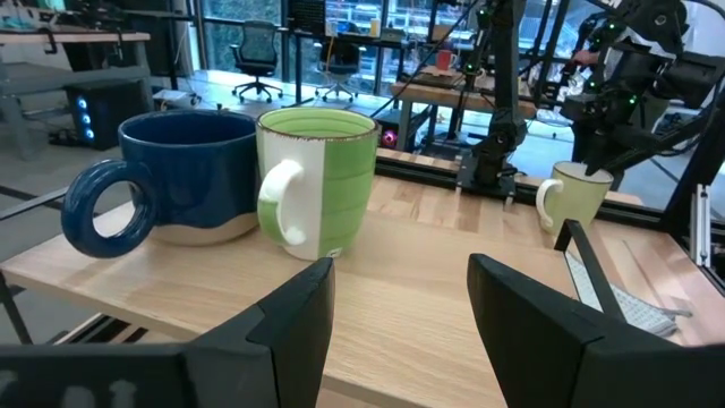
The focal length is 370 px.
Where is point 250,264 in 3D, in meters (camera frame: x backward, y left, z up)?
(-0.284, 0.089, -0.044)

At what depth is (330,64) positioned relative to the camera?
3833mm

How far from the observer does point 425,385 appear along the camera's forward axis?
205mm

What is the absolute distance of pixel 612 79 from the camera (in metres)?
0.604

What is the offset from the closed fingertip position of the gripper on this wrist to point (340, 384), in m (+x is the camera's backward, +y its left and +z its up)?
(-0.095, 0.024, -0.080)

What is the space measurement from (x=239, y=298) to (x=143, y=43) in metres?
3.430

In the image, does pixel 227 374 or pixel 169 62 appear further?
pixel 169 62

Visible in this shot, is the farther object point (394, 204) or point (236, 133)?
point (394, 204)

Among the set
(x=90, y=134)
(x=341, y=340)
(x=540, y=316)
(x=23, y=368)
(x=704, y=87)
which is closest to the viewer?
(x=23, y=368)

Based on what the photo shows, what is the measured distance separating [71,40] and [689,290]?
321.9 cm

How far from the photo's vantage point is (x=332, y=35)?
11.620 ft

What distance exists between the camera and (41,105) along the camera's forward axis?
100.95 inches

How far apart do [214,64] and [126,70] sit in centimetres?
159.5

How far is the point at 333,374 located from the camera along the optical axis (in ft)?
0.676

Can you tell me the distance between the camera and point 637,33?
566 mm

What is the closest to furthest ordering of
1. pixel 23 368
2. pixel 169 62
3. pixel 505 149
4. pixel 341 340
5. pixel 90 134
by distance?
pixel 23 368 → pixel 341 340 → pixel 505 149 → pixel 90 134 → pixel 169 62

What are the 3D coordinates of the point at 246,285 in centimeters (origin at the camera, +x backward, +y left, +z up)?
(-26.4, 8.6, -5.6)

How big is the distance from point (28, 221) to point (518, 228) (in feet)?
7.329

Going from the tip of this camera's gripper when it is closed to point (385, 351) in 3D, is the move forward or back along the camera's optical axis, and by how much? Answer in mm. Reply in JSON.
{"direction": "forward", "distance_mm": 114}

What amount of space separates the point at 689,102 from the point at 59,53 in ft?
11.241

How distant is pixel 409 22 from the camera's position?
3524mm

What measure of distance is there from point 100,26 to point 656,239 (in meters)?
3.493

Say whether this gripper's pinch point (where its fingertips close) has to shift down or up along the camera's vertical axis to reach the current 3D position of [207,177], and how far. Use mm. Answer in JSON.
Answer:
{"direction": "up", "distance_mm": 41}

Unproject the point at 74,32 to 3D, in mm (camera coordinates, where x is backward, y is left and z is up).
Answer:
(-2405, 1930, 1159)

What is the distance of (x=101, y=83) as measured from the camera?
256.0 centimetres

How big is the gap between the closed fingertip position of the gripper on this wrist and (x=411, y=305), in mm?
162

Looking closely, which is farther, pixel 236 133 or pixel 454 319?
pixel 236 133
